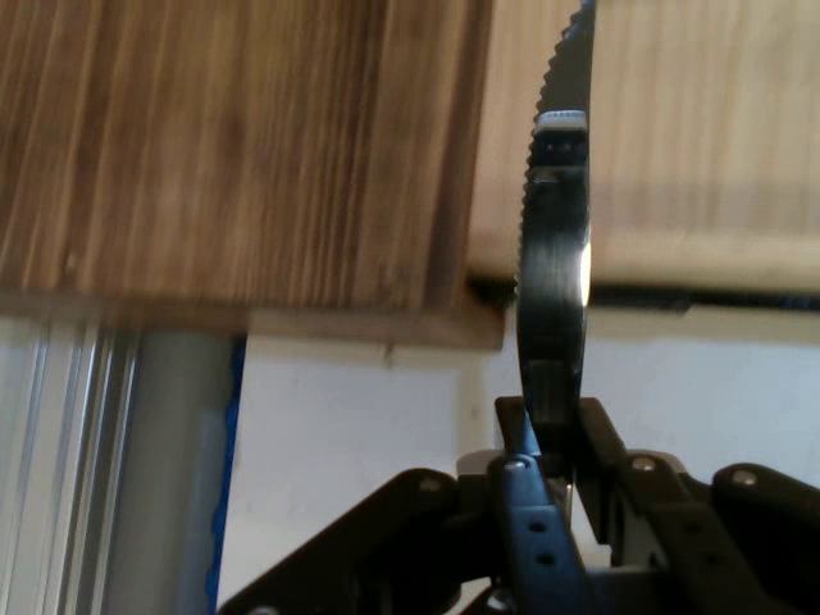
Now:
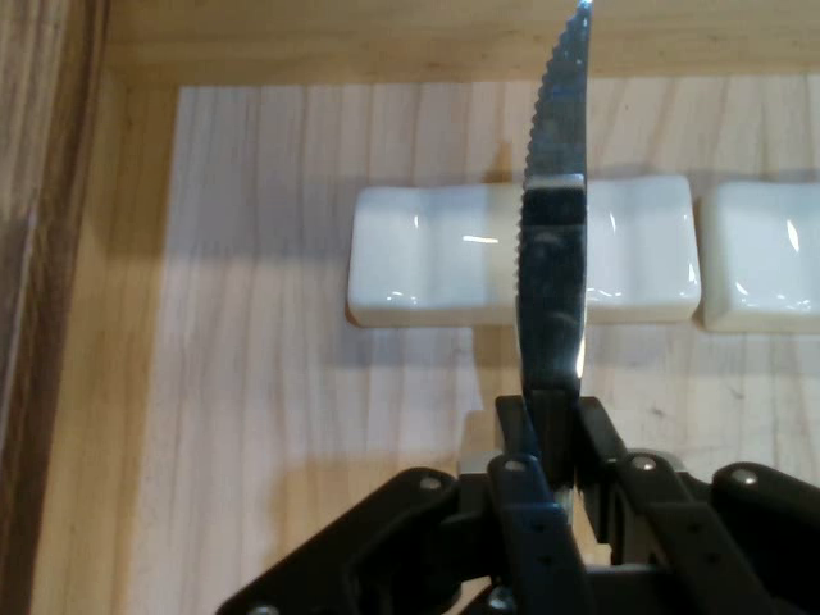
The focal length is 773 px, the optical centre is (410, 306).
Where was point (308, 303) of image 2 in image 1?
out of view
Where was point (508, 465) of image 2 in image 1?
on the gripper
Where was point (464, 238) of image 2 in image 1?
out of view
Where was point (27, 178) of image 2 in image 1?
out of view
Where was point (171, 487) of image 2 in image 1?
[497, 76]
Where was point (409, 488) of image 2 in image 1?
on the gripper
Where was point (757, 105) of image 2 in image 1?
out of view
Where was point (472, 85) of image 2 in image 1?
out of view
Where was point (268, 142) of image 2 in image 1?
out of view
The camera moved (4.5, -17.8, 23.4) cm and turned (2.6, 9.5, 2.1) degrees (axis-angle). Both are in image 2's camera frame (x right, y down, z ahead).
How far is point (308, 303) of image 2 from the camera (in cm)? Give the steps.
Match in image 1: out of view, so can't triangulate
Depth by eye ≈ 25.9 cm
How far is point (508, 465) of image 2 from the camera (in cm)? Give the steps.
Match in image 1: it moves with the camera, so can't triangulate
Depth by eye ≈ 13.9 cm
